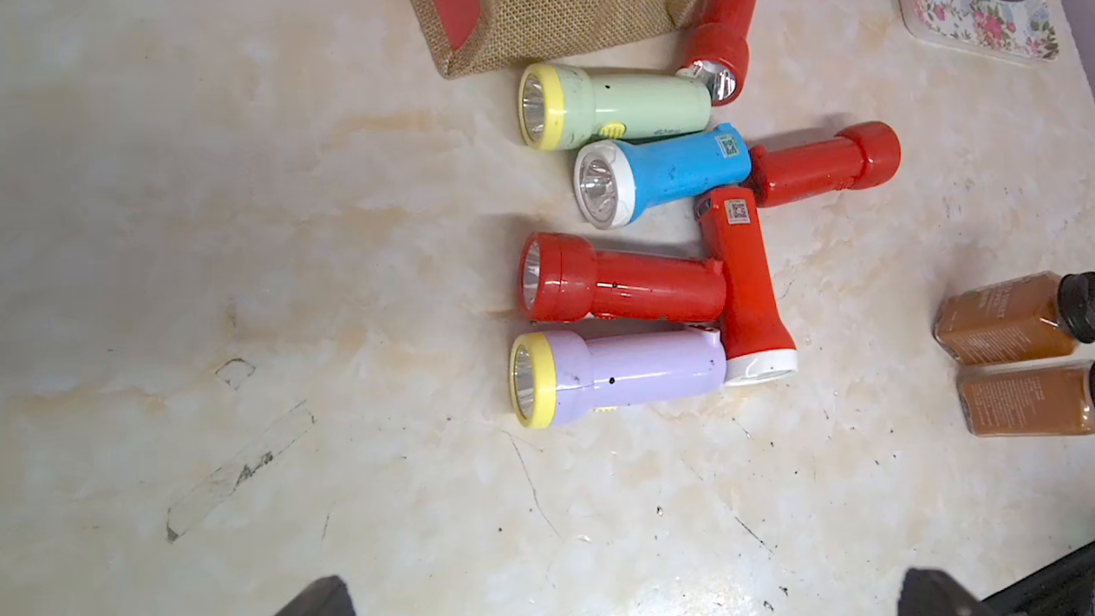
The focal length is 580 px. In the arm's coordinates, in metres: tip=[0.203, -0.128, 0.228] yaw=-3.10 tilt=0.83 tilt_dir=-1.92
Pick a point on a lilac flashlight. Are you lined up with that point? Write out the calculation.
Lilac flashlight: pixel (572, 376)
Going straight down, the gripper lands at: (455, 516)
Gap right in the picture ≈ 0.046 m
Gap up in the picture ≈ 0.062 m
Picture right, in the arm's axes = (cos(yaw), sin(yaw)) = (cos(-3.10), sin(-3.10)) = (-0.999, -0.042)
Picture up, in the arm's axes = (-sin(yaw), cos(yaw)) = (0.042, -0.999)
Move = gap right × picture right + gap up × picture up = 0.046 × (-0.999, -0.042) + 0.062 × (0.042, -0.999) = (-0.043, -0.064) m
Goal = tip + move = (0.203, -0.128) + (-0.043, -0.064) = (0.160, -0.192) m
Length of the move = √((-0.043)² + (-0.064)²) = 0.077 m
Lined up (within 0.02 m)? 0.077 ≥ 0.02, so no
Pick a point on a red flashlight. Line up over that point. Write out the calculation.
Red flashlight: pixel (855, 160)
Going straight down, the gripper lands at: (455, 516)
Gap right in the picture ≈ 0.255 m
Gap up in the picture ≈ 0.218 m
Picture right, in the arm's axes = (cos(yaw), sin(yaw)) = (cos(-3.10), sin(-3.10)) = (-0.999, -0.042)
Picture up, in the arm's axes = (-sin(yaw), cos(yaw)) = (0.042, -0.999)
Move = gap right × picture right + gap up × picture up = 0.255 × (-0.999, -0.042) + 0.218 × (0.042, -0.999) = (-0.246, -0.228) m
Goal = tip + move = (0.203, -0.128) + (-0.246, -0.228) = (-0.043, -0.356) m
Length of the move = √((-0.246)² + (-0.228)²) = 0.335 m
Lined up before moving (within 0.02 m)? 0.335 ≥ 0.02, so no
